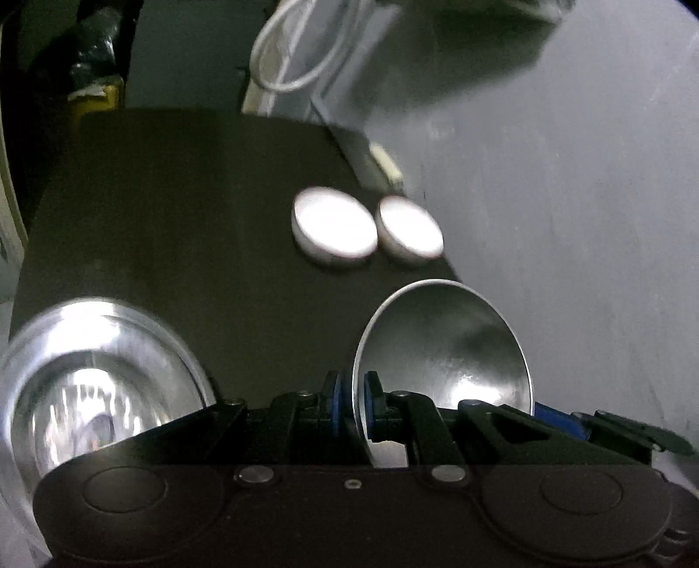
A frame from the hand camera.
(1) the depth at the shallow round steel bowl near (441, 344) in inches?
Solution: About 7.3 inches.
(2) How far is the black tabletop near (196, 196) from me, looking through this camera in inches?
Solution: It's roughly 11.6 inches from the lens.
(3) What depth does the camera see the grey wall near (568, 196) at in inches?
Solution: That's 10.7 inches.
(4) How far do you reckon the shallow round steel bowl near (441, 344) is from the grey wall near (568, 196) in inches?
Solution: Roughly 9.1 inches.
